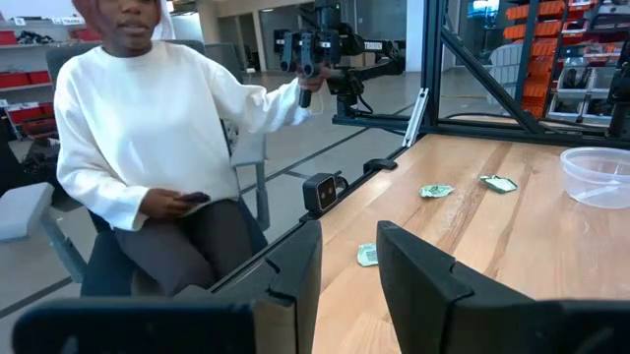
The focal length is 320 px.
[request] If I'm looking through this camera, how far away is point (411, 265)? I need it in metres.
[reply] Maybe 0.075 m.
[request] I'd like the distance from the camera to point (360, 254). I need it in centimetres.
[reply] I'd say 36.7 cm.
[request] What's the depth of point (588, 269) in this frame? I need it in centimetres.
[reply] 31.5 cm, roughly.
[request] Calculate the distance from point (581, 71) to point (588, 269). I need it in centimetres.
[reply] approx 217.0 cm
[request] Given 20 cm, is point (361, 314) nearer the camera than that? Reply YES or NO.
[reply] NO
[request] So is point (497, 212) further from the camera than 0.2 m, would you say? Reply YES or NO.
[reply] YES
